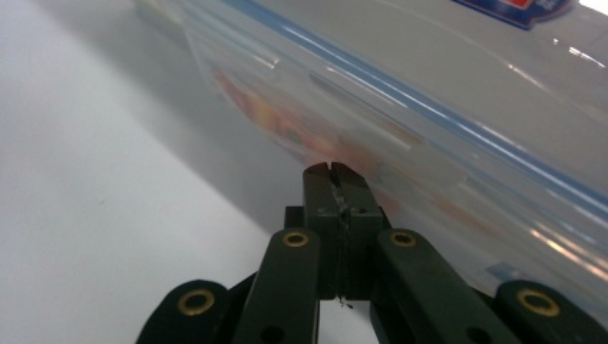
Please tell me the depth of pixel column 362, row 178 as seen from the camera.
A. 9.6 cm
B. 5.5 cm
A.
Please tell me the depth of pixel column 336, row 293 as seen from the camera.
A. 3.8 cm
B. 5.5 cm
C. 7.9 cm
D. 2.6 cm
C.
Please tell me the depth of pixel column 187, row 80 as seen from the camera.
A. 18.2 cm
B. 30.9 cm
A.
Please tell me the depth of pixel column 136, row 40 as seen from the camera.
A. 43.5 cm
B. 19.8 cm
B.
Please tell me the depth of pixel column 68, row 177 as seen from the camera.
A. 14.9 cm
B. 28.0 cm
A.
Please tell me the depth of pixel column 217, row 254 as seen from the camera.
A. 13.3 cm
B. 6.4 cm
A.
